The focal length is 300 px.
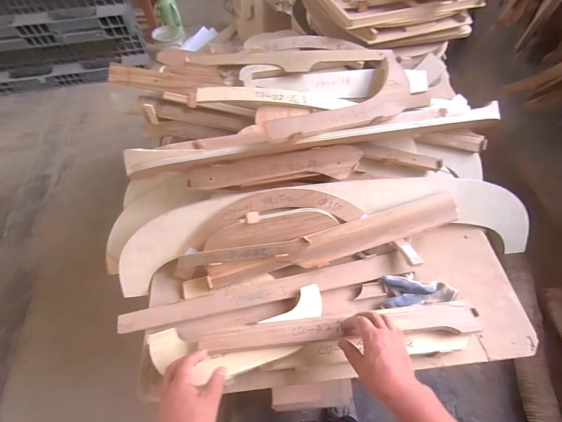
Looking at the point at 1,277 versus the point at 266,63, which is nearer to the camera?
the point at 266,63

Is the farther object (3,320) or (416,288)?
(3,320)

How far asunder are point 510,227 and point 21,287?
1977mm

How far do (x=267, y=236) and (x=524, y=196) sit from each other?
1.934 meters

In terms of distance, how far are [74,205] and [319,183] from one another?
170.3cm

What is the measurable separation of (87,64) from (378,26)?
7.413ft

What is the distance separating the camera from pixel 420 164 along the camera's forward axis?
28.07 inches

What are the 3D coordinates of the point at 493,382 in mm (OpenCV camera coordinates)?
(900, 724, 1252)

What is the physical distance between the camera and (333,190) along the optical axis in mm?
667

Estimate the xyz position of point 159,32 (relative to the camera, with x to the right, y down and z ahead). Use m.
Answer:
(-0.954, -1.407, 2.331)

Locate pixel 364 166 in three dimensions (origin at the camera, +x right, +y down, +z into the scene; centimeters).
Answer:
(20.1, -10.7, 71.2)

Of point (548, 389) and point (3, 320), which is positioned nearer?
point (548, 389)

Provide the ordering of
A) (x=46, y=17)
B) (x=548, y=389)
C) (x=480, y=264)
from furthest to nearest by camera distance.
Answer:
(x=46, y=17)
(x=548, y=389)
(x=480, y=264)

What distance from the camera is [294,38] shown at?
820 mm

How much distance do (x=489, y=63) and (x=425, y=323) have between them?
2.139 meters

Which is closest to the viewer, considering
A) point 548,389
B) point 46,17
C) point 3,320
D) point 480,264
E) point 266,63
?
point 480,264

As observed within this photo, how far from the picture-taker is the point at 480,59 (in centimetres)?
203.4

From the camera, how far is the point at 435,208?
0.672m

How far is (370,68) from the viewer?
793 millimetres

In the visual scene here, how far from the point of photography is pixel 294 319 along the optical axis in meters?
0.585

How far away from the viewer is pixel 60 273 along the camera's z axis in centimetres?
156.1

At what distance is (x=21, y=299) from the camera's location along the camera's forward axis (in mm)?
1415

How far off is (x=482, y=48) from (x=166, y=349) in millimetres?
2522
